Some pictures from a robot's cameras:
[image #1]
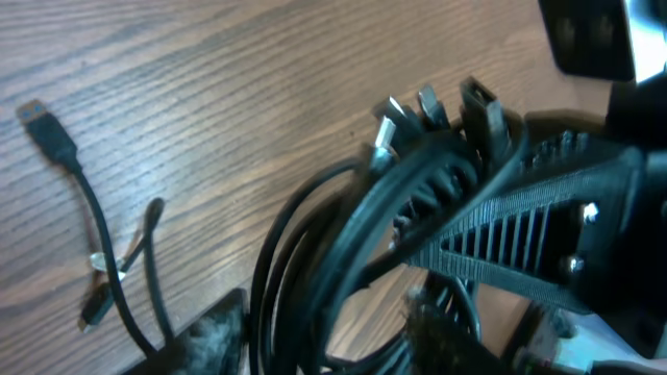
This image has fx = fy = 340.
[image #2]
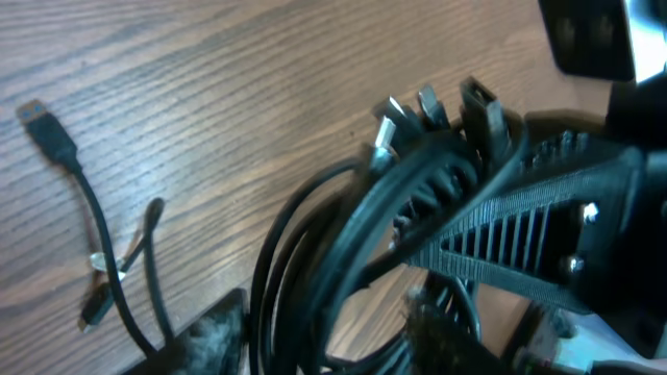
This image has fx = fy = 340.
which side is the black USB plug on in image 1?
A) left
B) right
A) left
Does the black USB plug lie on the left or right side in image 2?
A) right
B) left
B) left
